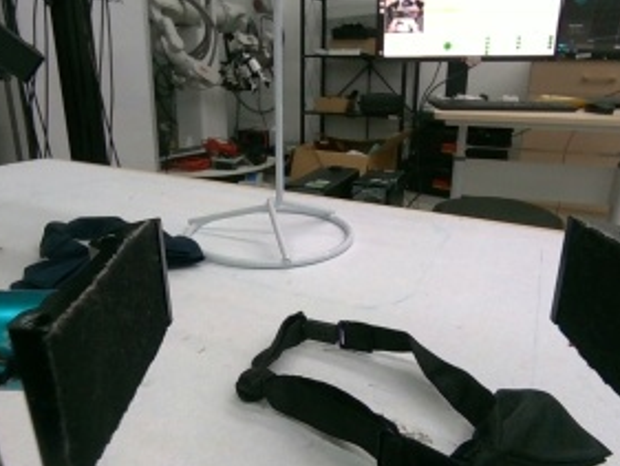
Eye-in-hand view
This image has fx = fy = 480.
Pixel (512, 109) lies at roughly 145.6 cm from the camera.
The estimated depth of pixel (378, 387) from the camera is 21.2 cm.
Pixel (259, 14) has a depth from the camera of 313.6 cm.
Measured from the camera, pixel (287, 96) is 345.9 cm away.
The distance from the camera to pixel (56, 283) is 27.7 cm.
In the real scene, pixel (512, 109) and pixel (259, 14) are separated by 220.8 cm, point to point.
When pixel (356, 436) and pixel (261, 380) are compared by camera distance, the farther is pixel (261, 380).
